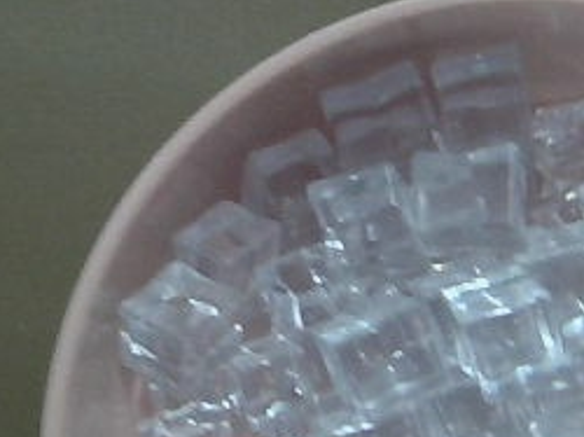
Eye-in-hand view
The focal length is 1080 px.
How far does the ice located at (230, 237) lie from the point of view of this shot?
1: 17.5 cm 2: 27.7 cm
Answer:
2
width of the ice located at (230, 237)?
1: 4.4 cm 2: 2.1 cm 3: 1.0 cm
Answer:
2
